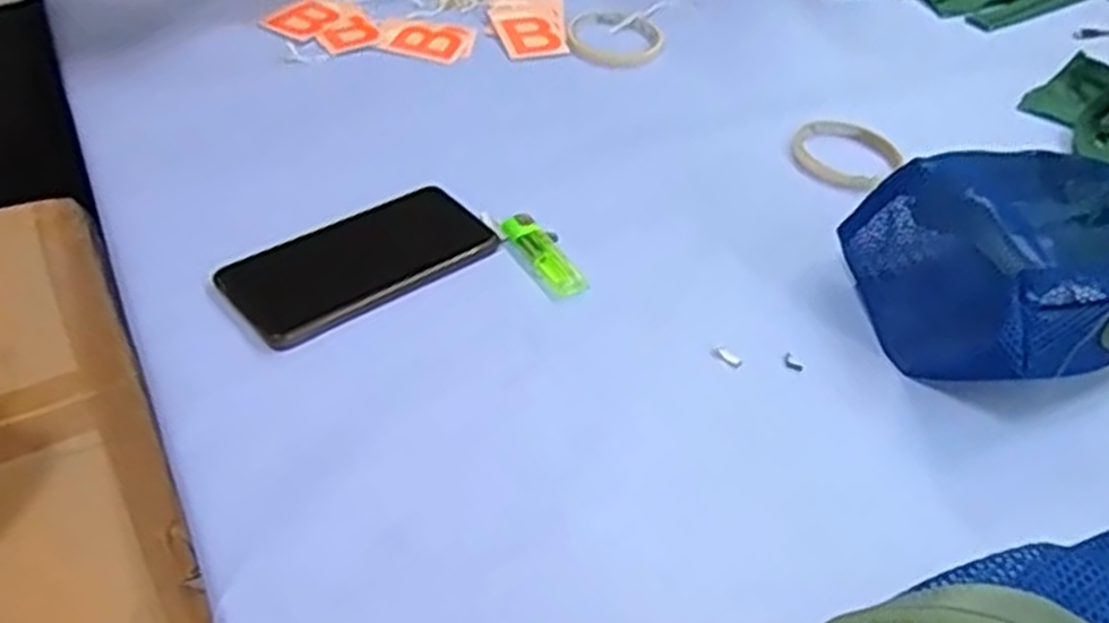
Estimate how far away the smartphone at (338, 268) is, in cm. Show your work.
Edges: (236, 314), (475, 214)
Real size parallel to the image plane: about 16.9 cm
Size in pixels = sqrt((475 - 236)^2 + (314 - 214)^2) = 259 px
Focal length: about 890 px
Distance = focal length * real size / size in pixels = 890 * 16.9 / 259 = 58.1 cm
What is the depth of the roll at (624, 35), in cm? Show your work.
Edges: (566, 41), (664, 41)
Real size parallel to the image plane: about 9.0 cm
Size in pixels = 664 - 566 = 98 px
Distance = focal length * real size / size in pixels = 890 * 9.0 / 98 = 81.7 cm
